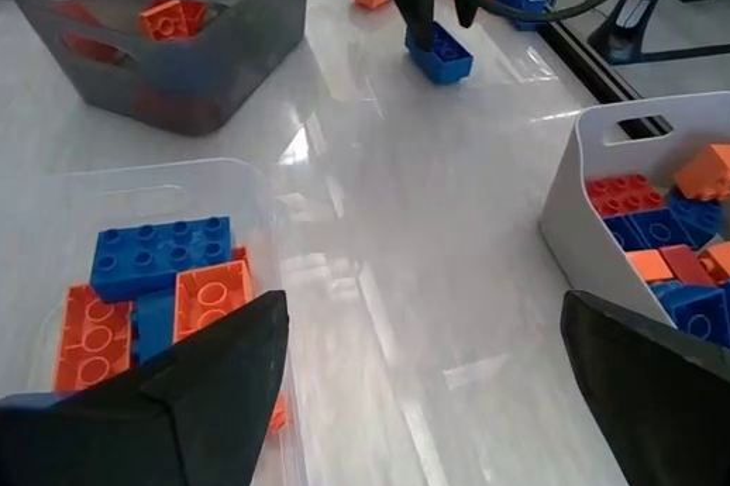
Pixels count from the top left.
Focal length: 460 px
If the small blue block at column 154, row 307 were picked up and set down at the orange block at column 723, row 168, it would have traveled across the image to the right.
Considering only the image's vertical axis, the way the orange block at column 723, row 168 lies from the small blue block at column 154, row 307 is up.
